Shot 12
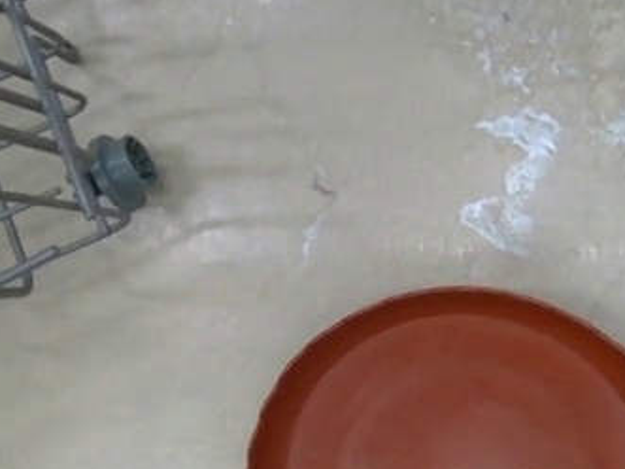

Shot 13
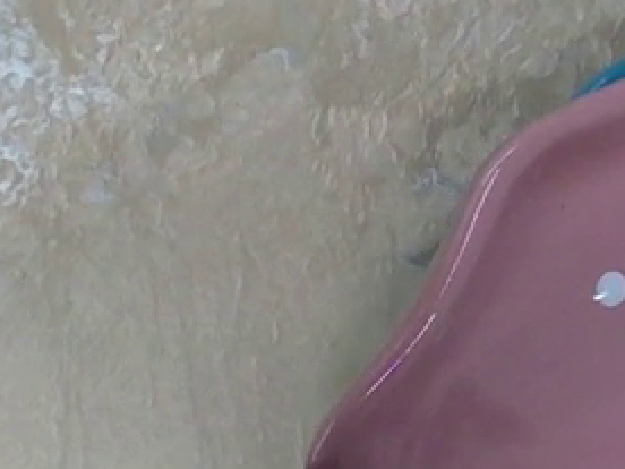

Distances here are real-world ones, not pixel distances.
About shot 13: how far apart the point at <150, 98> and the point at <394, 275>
5.7 cm
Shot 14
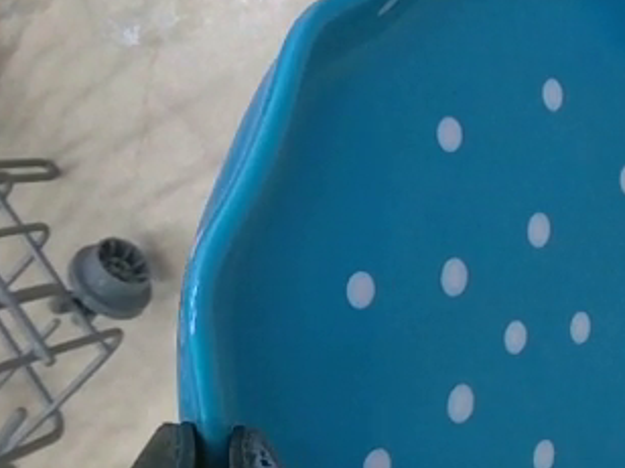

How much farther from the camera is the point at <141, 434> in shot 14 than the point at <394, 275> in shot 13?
20.8 cm
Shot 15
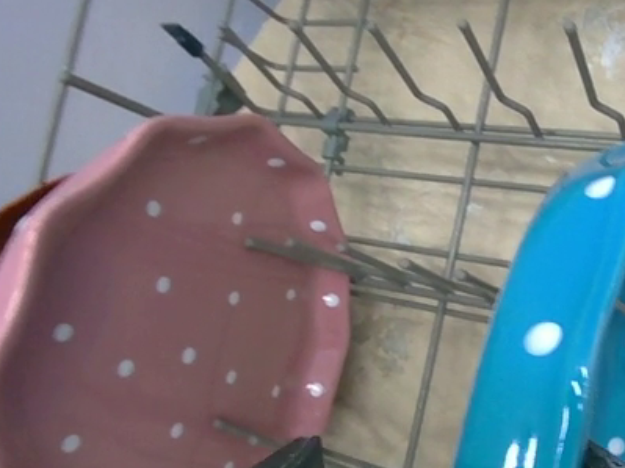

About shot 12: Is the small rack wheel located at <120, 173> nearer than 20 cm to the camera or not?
No
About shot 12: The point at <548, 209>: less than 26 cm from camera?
No
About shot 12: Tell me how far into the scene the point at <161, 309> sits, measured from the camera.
38.2 cm
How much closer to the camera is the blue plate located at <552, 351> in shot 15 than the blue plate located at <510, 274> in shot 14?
7.4 cm
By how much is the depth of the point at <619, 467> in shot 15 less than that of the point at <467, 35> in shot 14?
8.1 cm
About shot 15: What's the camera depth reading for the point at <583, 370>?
11.6 cm
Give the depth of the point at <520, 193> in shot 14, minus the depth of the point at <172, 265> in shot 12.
-18.4 cm
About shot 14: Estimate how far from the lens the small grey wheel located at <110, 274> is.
34.3 cm
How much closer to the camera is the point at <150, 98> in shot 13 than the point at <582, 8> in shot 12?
16.0 cm
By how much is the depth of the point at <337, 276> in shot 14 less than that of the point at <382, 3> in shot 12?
19.7 cm
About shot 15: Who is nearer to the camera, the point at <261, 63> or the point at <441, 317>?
The point at <441, 317>
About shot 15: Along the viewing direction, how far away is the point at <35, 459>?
22.7 cm
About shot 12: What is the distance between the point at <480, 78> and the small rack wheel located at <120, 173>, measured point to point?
15.7 cm
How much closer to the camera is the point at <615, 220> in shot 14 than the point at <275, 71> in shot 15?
22.4 cm
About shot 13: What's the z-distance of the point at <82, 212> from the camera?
18.6 cm
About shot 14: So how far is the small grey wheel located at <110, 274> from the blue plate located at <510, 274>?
19.2 cm
